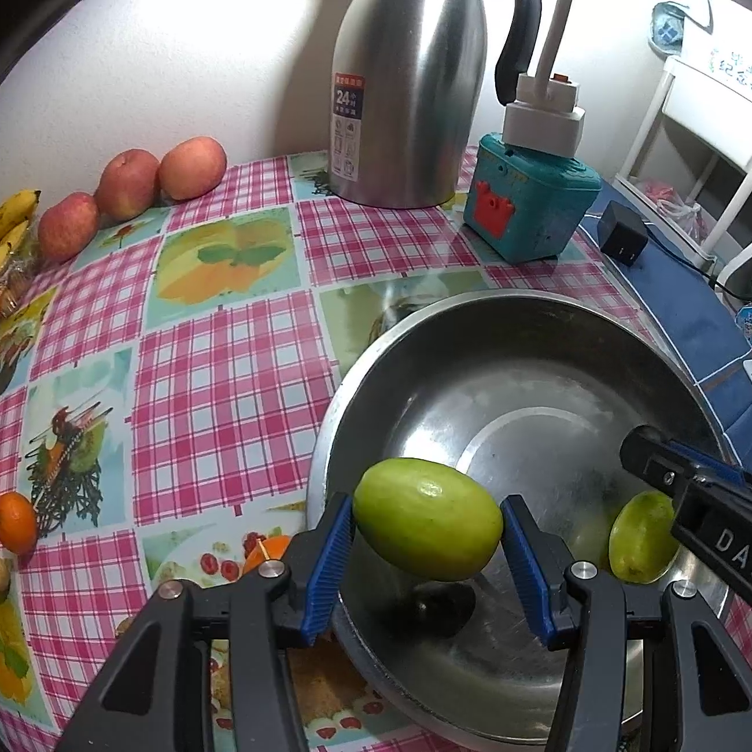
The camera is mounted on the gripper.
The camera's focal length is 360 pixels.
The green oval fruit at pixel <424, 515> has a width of 1.9 inches.
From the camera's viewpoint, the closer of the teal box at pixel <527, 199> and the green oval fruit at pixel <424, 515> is the green oval fruit.
